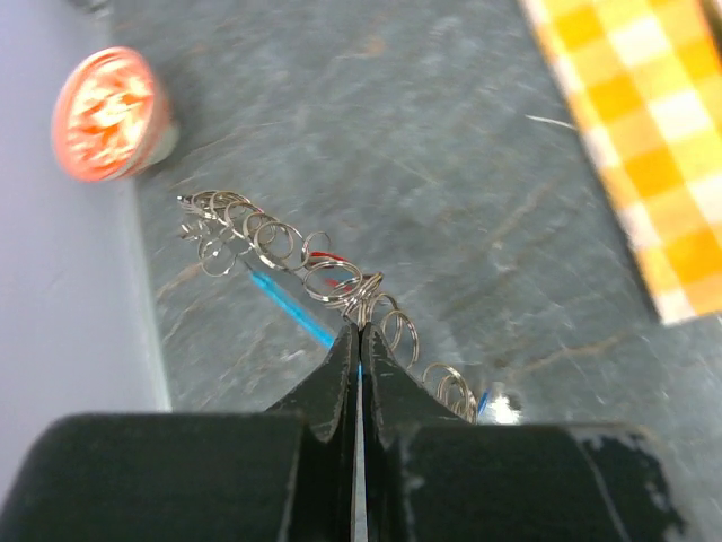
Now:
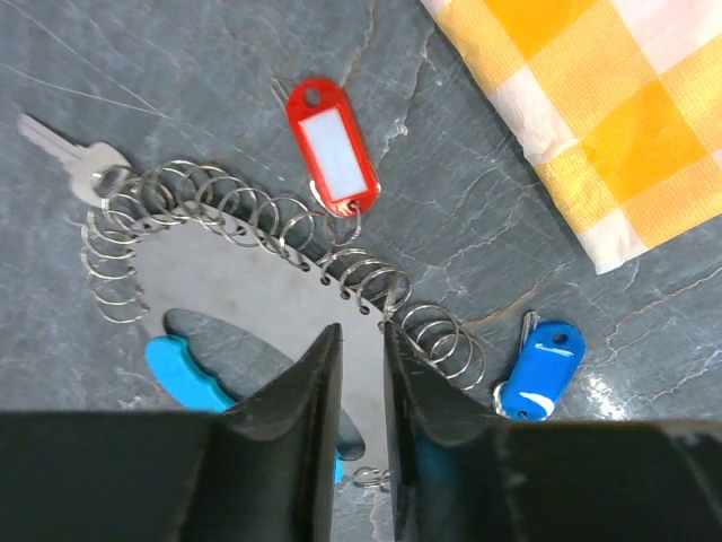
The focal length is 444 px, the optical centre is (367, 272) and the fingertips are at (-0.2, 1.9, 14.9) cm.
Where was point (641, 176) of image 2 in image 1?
[697, 271]
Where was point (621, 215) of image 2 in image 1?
[681, 291]
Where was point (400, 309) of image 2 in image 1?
[526, 329]
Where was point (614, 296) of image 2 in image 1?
[670, 354]
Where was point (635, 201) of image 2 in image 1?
[691, 286]
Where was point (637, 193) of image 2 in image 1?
[693, 281]
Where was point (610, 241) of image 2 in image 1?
[673, 306]
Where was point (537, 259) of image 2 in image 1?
[624, 315]
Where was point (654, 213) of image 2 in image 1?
[702, 295]
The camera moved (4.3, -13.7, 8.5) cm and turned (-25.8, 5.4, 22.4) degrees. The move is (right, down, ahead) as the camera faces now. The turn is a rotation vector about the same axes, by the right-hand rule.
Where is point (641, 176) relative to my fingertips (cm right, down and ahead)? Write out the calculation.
In image 1: (697, 271)
Lens distortion: small
Corrected for the turn = (697, 271) rotated by (25.8, -5.4, -22.4) degrees = (619, -72)
Shift in y = -72 − 176 = -248 px
Pixels from centre = -72 − 272 = -344 px
Depth = (focal length × move down − pixels from centre × move ahead) ÷ shift = (444 × (-13.7) − (-344) × 8.5) ÷ (-248) = (-6082.8 − (-2924)) ÷ (-248) = -3158.8 ÷ (-248) = 12.7 cm
Right of the camera = (x − centre x) × depth ÷ focal length = (641 − 367) × 12.7 ÷ 444 = 7.8 cm
Down from the camera = (y − centre y) × depth ÷ focal length = (176 − 272) × 12.7 ÷ 444 = -2.7 cm
From the fingertips = (right, down, depth) − fingertips = (7.8, -2.7, 12.7) − (-0.2, 1.9, 14.9) = (8.0, -4.6, -2.2) cm
Between the fingers? no
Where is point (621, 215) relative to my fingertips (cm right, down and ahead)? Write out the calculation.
In image 1: (681, 291)
Lens distortion: small
Corrected for the turn = (681, 291) rotated by (25.8, -5.4, -22.4) degrees = (605, -40)
Shift in y = -40 − 215 = -255 px
Pixels from centre = -40 − 272 = -312 px
Depth = (focal length × move down − pixels from centre × move ahead) ÷ shift = (444 × (-13.7) − (-312) × 8.5) ÷ (-255) = (-6082.8 − (-2652)) ÷ (-255) = -3430.8 ÷ (-255) = 13.5 cm
Right of the camera = (x − centre x) × depth ÷ focal length = (621 − 367) × 13.5 ÷ 444 = 7.7 cm
Down from the camera = (y − centre y) × depth ÷ focal length = (215 − 272) × 13.5 ÷ 444 = -1.7 cm
From the fingertips = (right, down, depth) − fingertips = (7.7, -1.7, 13.5) − (-0.2, 1.9, 14.9) = (7.9, -3.6, -1.4) cm
Between the fingers? no
